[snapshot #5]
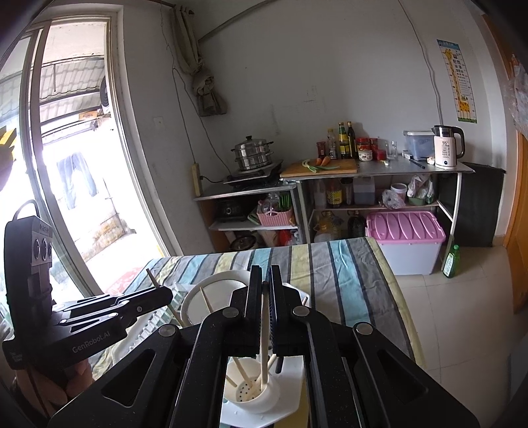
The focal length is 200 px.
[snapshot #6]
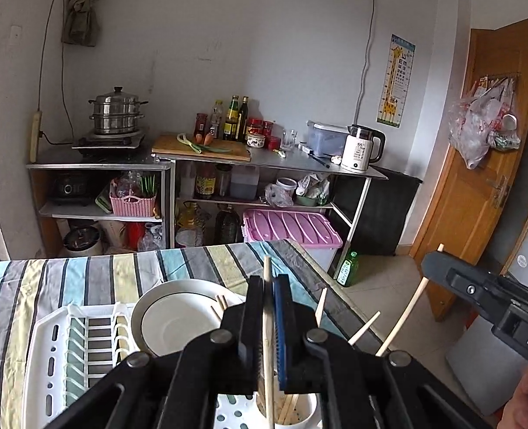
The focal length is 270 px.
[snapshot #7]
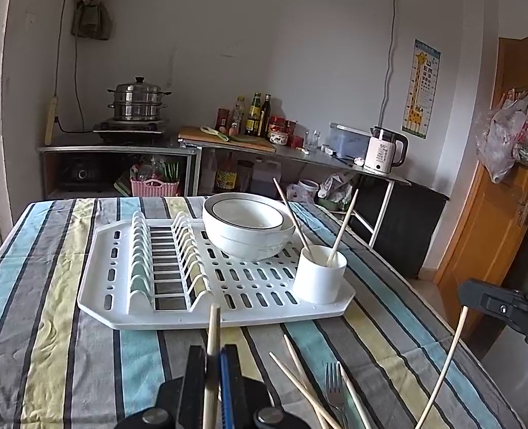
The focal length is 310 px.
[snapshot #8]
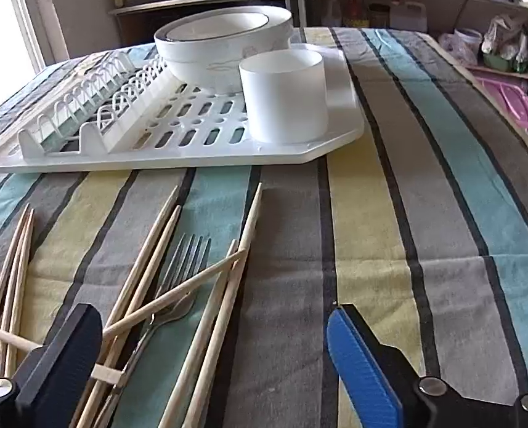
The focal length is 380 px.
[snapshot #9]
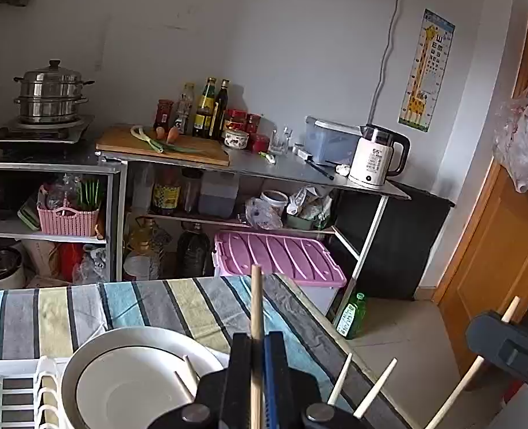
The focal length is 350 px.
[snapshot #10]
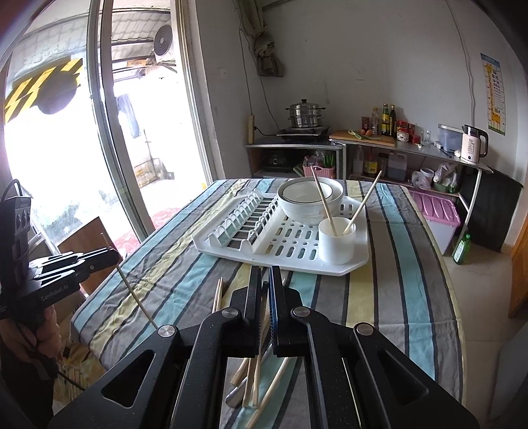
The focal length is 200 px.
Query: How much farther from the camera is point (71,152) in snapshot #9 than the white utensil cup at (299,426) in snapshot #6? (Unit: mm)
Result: 831 millimetres
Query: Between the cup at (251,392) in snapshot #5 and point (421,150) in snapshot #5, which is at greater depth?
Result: Point (421,150) in snapshot #5
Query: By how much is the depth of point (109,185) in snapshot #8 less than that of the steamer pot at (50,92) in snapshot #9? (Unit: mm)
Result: 703 millimetres
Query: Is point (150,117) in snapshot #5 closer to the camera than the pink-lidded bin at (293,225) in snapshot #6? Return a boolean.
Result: True
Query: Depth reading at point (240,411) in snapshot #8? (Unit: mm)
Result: 155 millimetres
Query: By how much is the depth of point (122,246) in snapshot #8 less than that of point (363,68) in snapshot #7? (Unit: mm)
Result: 1524 millimetres
